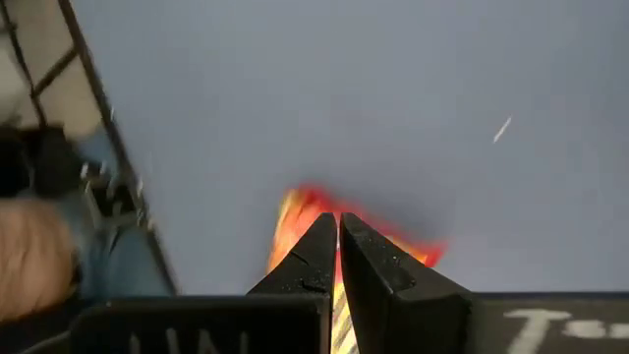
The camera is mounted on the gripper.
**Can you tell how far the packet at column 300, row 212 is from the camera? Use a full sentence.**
The estimated depth of the packet at column 300, row 212 from the camera is 24.1 centimeters.

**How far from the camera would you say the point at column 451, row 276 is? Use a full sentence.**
The camera is separated from the point at column 451, row 276 by 21.8 centimeters.

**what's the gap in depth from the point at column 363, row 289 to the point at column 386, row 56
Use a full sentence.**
Taking the point at column 363, row 289 as the reference, the point at column 386, row 56 is farther away by 14.3 centimeters.

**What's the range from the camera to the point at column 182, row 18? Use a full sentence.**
The depth of the point at column 182, row 18 is 29.2 centimeters.

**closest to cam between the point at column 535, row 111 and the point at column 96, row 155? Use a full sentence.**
Depth-wise, of the point at column 535, row 111 and the point at column 96, row 155, the nearer is the point at column 535, row 111.

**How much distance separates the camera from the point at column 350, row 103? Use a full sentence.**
Relative to the camera, the point at column 350, row 103 sits at a depth of 23.4 centimeters.

